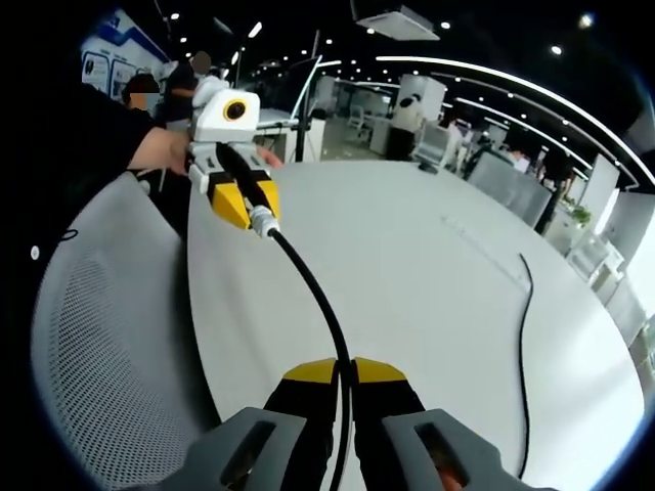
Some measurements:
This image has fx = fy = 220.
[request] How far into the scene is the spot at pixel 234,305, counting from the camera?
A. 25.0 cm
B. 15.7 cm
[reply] A
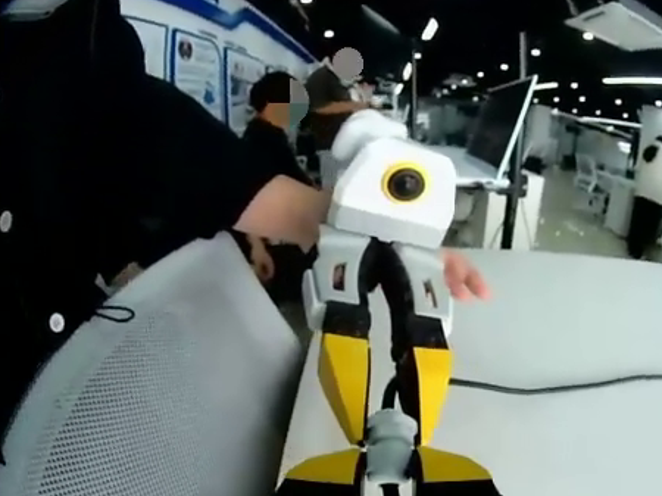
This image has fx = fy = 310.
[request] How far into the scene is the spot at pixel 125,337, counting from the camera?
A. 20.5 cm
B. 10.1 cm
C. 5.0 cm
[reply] A
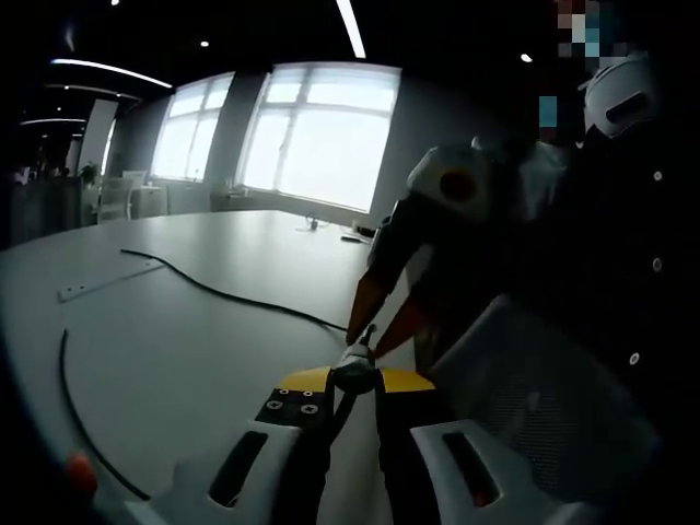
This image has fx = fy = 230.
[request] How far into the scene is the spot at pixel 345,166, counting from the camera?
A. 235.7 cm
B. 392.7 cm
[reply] A
